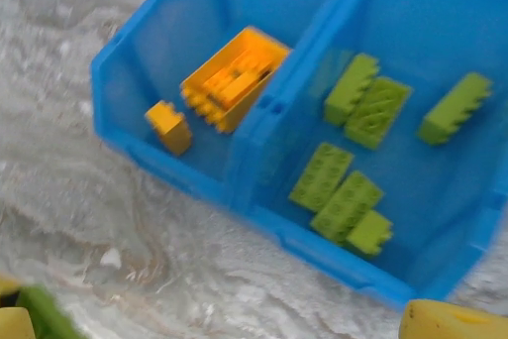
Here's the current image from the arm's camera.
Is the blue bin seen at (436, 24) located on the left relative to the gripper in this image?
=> no
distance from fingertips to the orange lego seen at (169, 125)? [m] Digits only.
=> 0.276
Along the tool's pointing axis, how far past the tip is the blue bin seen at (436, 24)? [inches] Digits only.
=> 10.9
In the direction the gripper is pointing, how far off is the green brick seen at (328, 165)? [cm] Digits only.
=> 25.0
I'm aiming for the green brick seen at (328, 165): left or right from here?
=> right
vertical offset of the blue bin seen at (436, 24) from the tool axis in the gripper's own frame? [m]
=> up 0.050
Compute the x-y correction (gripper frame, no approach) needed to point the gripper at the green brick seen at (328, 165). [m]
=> right 0.105 / down 0.068
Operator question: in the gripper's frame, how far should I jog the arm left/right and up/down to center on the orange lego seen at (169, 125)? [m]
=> left 0.039 / down 0.037
